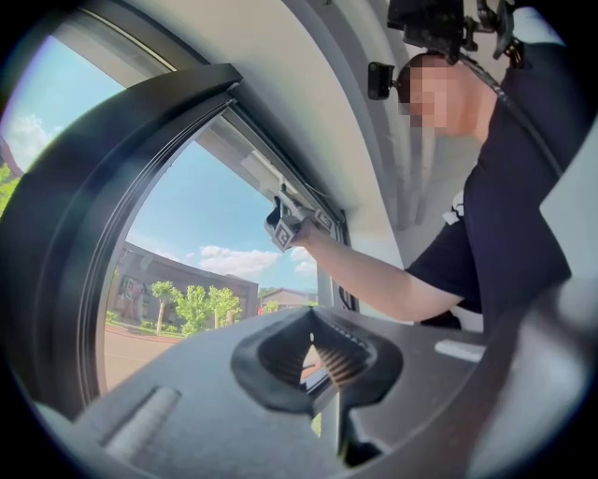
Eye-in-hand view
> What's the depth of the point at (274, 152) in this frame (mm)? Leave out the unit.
428
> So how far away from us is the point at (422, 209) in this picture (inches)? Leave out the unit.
46.8
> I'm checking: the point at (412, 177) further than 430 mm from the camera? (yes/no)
yes
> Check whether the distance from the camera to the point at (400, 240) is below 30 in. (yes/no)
no
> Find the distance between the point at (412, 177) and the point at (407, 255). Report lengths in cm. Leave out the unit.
91.5
